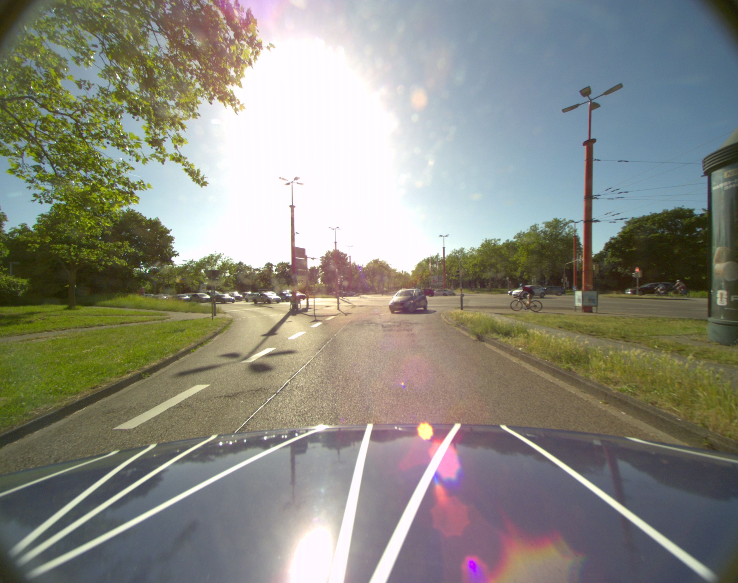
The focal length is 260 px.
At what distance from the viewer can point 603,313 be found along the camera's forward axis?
1537cm

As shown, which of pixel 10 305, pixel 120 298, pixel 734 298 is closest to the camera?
pixel 734 298

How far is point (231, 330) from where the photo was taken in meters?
12.4

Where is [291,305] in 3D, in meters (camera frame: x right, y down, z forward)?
(-9.12, 1.29, 29.83)

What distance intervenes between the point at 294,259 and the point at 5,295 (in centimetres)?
2025

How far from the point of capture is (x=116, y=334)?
11.1m

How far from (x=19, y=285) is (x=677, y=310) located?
4576cm

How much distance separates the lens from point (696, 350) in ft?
19.1

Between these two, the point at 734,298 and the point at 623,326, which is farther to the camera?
the point at 623,326

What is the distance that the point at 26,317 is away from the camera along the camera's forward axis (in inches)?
544

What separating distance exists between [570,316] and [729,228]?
8.41 metres

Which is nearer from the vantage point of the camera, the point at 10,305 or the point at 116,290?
the point at 10,305

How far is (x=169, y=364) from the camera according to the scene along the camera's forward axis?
6200mm

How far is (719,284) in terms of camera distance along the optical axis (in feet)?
19.3

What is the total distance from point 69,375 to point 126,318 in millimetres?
14071

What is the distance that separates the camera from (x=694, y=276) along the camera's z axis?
40.8 meters

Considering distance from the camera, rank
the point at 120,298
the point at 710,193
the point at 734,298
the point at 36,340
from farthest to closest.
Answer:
the point at 120,298
the point at 36,340
the point at 710,193
the point at 734,298

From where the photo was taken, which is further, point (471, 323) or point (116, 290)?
point (116, 290)

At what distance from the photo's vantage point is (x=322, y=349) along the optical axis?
7.61 m

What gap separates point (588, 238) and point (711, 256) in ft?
34.8

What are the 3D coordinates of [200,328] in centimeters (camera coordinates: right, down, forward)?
(-789, 157, 1206)

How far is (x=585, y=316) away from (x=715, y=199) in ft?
27.9

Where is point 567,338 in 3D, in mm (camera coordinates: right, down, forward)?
(5628, 1270, 7417)
